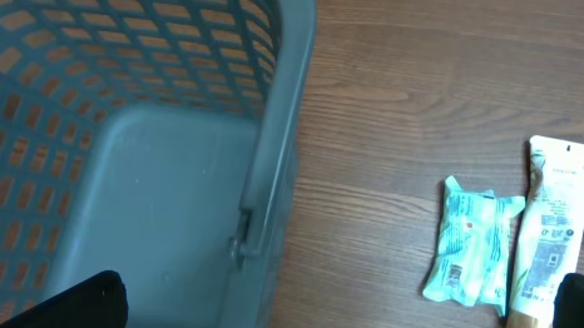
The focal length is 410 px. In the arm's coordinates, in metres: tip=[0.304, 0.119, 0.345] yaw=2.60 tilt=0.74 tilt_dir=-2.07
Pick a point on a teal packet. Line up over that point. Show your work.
Teal packet: at (471, 263)
Going straight down, the gripper lands at: (347, 275)
Gap right in the image ≈ 0.123 m
Gap up in the image ≈ 0.012 m
Image right, in the arm's axes = (cos(yaw), sin(yaw)) = (cos(2.60), sin(2.60)) = (-0.857, 0.516)
Image up, in the arm's axes = (-sin(yaw), cos(yaw)) = (-0.516, -0.857)
Move = gap right · image right + gap up · image up = 0.123 · (-0.857, 0.516) + 0.012 · (-0.516, -0.857) = (-0.112, 0.053) m
Target = tip + move = (0.304, 0.119) + (-0.112, 0.053) = (0.192, 0.172) m
Length of the move = √((-0.112)² + 0.053²) = 0.124 m
Lined up before the move (within 0.02 m)? 0.124 ≥ 0.02, so no
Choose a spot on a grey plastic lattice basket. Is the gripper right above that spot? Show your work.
Grey plastic lattice basket: at (123, 33)
Going straight down, the gripper lands at: (347, 275)
Gap right in the image ≈ -0.175 m
Gap up in the image ≈ 0.185 m
Image right, in the arm's axes = (cos(yaw), sin(yaw)) = (cos(2.60), sin(2.60)) = (-0.857, 0.516)
Image up, in the arm's axes = (-sin(yaw), cos(yaw)) = (-0.516, -0.857)
Move = gap right · image right + gap up · image up = -0.175 · (-0.857, 0.516) + 0.185 · (-0.516, -0.857) = (0.055, -0.249) m
Target = tip + move = (0.304, 0.119) + (0.055, -0.249) = (0.359, -0.130) m
Length of the move = √(0.055² + (-0.249)²) = 0.255 m
Lined up (within 0.02 m)? 0.255 ≥ 0.02, so no
